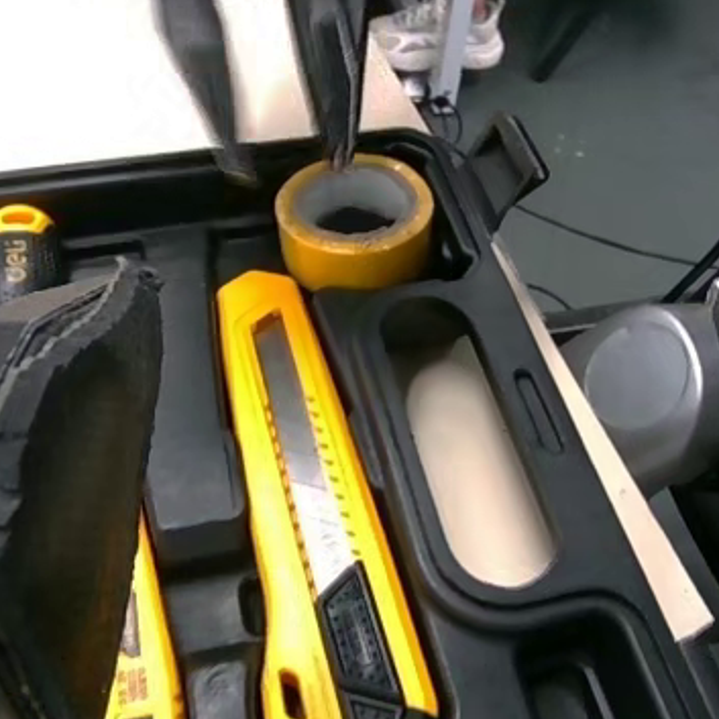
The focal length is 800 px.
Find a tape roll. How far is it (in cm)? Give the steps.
Location: (357, 223)
Edge pixels: (280, 224), (431, 220)
Apparent size = sqrt((431 - 280)^2 + (224 - 220)^2) = 151 px
Physical size: about 4.6 cm
Depth = focal length * physical size / apparent size = 800 * 4.6 / 151 = 24.4 cm
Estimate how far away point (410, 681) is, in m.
0.17
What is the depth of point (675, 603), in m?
0.20
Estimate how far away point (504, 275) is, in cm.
24.9
